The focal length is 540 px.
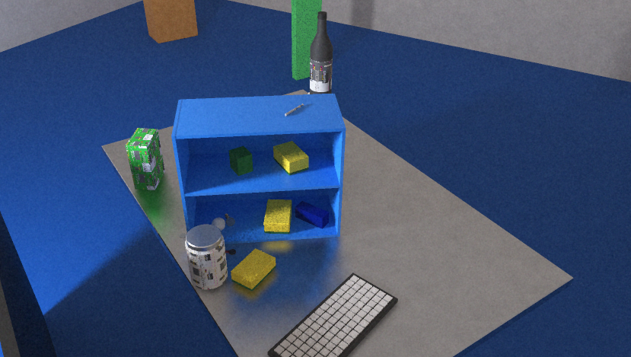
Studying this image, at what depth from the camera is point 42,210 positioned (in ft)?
8.288

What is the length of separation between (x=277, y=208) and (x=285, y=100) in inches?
11.80

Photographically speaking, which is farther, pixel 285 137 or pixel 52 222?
pixel 52 222

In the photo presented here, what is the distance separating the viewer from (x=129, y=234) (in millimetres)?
2396

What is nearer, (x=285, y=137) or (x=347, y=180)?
(x=285, y=137)

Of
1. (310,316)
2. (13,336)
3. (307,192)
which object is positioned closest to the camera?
(13,336)

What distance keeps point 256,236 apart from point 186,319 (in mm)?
771

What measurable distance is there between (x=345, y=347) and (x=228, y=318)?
0.273m

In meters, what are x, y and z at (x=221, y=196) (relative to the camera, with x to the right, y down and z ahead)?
(-0.269, 0.050, 1.538)

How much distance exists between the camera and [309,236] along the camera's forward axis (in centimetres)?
142.9

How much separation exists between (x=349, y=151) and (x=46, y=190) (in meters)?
1.684

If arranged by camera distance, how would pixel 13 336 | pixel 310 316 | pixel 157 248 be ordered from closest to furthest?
pixel 13 336 → pixel 310 316 → pixel 157 248

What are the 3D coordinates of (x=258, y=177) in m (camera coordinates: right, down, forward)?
(-0.144, -0.002, 1.364)

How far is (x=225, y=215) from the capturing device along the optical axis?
1.473 m

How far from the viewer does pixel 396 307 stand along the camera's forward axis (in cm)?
124.6

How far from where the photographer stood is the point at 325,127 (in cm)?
125.1

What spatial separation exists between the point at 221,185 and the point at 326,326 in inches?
16.85

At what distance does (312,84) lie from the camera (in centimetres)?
184.4

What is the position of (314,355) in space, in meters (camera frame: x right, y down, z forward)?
(-0.002, 0.367, 1.118)

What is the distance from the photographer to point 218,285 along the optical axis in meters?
1.279

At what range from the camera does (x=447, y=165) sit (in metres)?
2.884

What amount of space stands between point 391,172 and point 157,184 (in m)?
0.716

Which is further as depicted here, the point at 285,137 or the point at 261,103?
the point at 285,137
